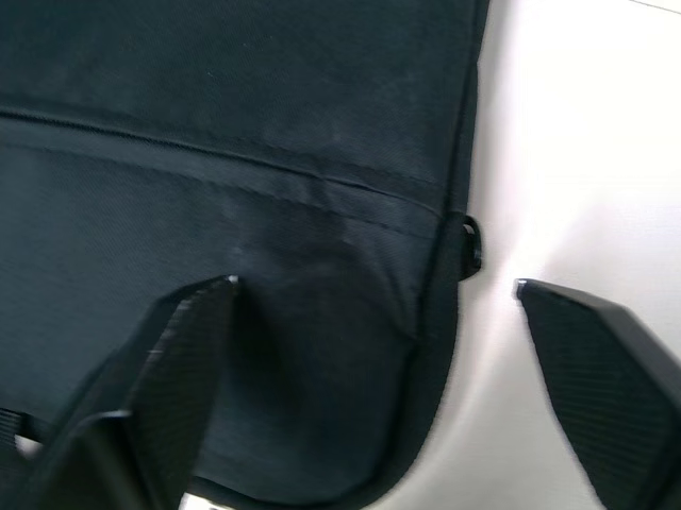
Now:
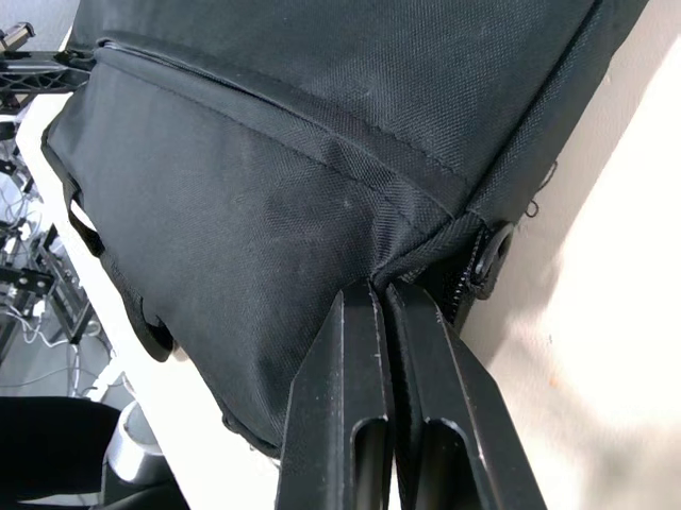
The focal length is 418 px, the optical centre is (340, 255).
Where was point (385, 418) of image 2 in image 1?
on the gripper
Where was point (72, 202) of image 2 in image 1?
out of view
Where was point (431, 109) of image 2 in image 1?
moved
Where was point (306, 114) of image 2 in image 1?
moved
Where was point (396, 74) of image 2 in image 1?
moved
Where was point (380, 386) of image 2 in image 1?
on the gripper
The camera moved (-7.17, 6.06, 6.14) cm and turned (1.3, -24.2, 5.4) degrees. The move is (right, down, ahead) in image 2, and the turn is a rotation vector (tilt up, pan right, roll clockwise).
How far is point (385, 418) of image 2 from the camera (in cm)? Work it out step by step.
In image 1: it moves with the camera, so can't triangulate
Estimated depth ≈ 5.7 cm
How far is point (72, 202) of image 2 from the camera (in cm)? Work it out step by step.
In image 1: out of view, so can't triangulate
Estimated depth ≈ 25.5 cm
